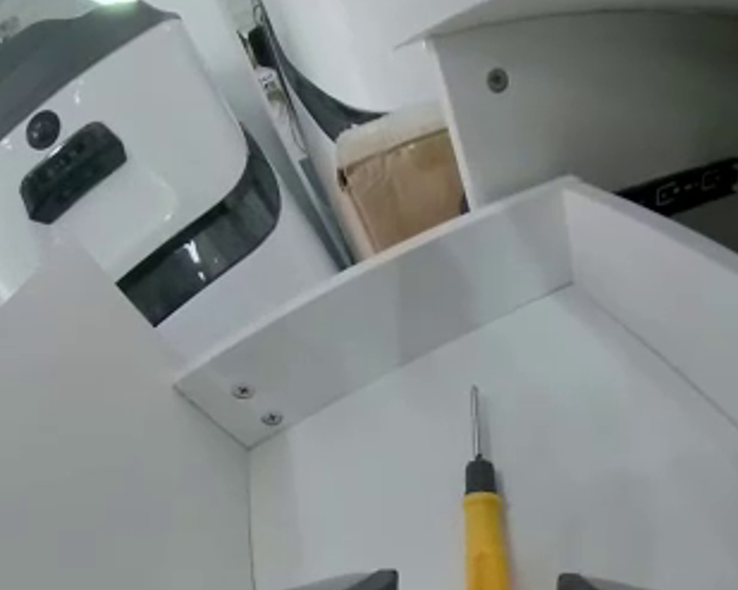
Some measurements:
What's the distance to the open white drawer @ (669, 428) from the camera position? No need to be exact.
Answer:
The depth of the open white drawer @ (669, 428) is 13cm.
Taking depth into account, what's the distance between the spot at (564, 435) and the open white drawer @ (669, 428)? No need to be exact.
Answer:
The straight-line distance between the spot at (564, 435) and the open white drawer @ (669, 428) is 6cm.
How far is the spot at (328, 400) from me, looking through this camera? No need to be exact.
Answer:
Measured from the camera, the spot at (328, 400) is 27cm away.
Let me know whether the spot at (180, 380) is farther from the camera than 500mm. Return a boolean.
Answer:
false
